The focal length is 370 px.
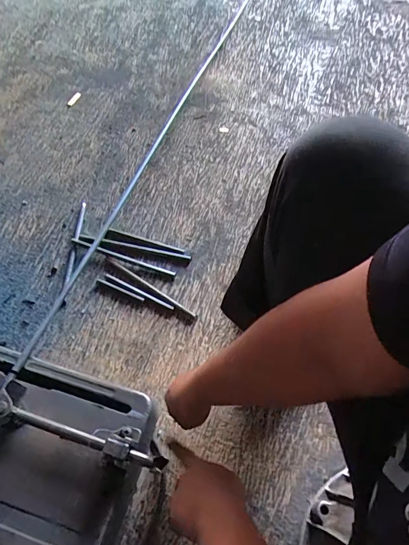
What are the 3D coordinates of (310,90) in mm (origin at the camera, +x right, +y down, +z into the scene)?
(338, -580, 1179)

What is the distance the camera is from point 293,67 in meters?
1.218

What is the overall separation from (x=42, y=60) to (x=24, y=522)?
1272 mm

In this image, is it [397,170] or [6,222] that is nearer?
[397,170]

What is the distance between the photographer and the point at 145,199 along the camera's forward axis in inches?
35.74

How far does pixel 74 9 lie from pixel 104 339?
52.19 inches

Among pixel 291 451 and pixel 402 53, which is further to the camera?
pixel 402 53

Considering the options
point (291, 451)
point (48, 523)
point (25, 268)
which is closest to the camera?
point (48, 523)

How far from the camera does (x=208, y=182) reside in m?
0.938

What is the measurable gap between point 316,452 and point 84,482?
14.83 inches

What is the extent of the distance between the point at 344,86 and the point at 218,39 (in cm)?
49.6

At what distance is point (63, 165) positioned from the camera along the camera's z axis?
3.156 ft

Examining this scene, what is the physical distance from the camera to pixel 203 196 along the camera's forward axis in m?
0.921

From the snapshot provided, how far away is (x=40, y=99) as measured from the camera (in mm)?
1095

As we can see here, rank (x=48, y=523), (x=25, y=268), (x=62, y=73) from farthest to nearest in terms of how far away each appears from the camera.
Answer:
(x=62, y=73), (x=25, y=268), (x=48, y=523)

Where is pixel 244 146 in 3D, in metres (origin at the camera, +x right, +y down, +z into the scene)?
(0.110, -0.344, 1.008)

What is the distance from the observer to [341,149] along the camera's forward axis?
334mm

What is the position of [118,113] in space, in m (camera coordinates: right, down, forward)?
(-0.246, -0.457, 1.065)

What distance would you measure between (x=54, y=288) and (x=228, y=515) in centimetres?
57.7

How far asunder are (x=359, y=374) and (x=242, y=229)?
622mm

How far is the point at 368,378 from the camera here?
10.81 inches

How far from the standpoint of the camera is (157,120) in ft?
3.471

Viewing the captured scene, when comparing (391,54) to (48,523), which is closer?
(48,523)
